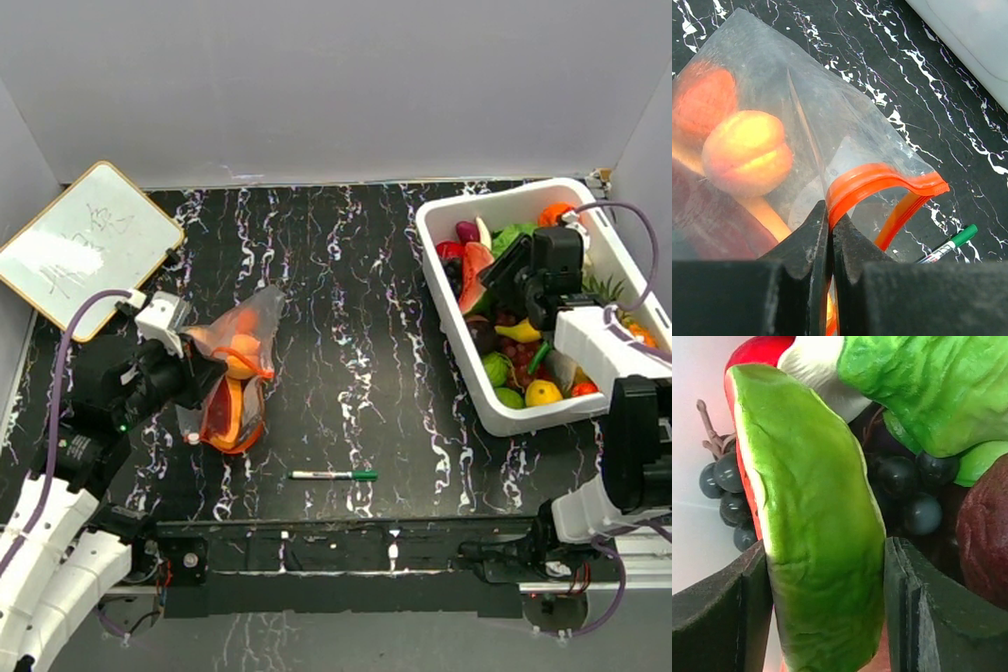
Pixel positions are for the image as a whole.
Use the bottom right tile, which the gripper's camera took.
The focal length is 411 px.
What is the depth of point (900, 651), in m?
0.115
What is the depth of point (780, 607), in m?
0.129
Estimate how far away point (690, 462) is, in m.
0.216
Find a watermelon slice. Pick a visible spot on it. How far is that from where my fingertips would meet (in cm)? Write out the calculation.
Where the fingertips would meet: pixel (831, 546), depth: about 14.9 cm
Watermelon slice: pixel (812, 485), depth: about 12.6 cm
Forward = object depth - fingertip depth = 12.6 - 14.9 = -2.3 cm
Right of the fingertips: about -0.5 cm
Down from the fingertips: about -2.1 cm
Total distance = sqrt(forward^2 + right^2 + down^2) = sqrt((-2.3)^2 + (-0.5)^2 + (-2.1)^2) = 3.2 cm
